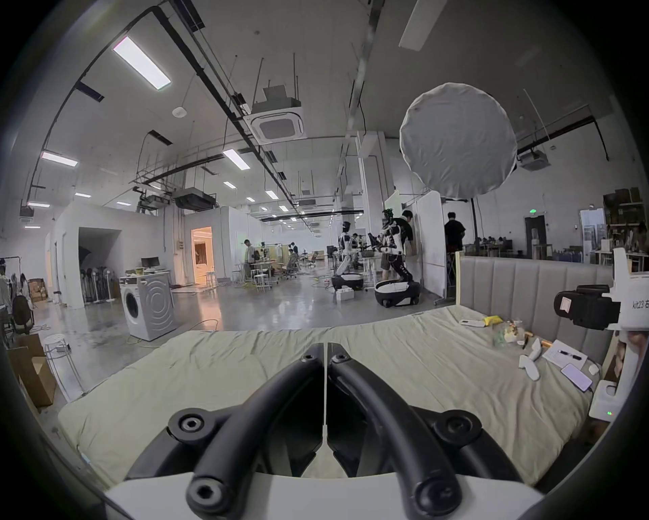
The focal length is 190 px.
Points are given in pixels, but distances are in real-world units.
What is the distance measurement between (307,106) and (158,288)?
5.694m

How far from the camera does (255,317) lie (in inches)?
115.87

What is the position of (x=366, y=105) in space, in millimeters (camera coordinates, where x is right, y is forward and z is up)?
(1193, 4221, 4417)

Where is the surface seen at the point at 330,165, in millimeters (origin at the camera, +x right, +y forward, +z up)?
(222, 7551, 4038)

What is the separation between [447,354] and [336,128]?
270.99 inches

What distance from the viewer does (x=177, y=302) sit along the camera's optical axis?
3.897 m

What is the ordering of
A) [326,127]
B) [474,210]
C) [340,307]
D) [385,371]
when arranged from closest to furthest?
[385,371], [474,210], [340,307], [326,127]

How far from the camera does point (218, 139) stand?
488.8cm

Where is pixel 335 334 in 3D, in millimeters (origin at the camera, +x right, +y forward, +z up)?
(58, 1029, -411)

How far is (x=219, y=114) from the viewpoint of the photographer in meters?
3.878

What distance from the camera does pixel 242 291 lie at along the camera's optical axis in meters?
5.043

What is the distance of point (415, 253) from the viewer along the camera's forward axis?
370.7 cm

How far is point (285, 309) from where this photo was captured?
10.852 ft

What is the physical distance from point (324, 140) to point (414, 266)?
545.2 centimetres

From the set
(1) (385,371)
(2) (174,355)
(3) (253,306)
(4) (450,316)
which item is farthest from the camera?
(3) (253,306)

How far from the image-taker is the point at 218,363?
706 millimetres

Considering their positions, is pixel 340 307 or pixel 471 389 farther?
pixel 340 307

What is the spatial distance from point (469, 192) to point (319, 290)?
3934 mm

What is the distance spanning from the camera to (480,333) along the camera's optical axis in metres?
0.697

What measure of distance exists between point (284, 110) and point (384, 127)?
437.6 centimetres

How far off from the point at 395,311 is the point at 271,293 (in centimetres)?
313.1

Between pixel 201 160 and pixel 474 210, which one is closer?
pixel 474 210

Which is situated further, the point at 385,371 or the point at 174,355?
the point at 174,355
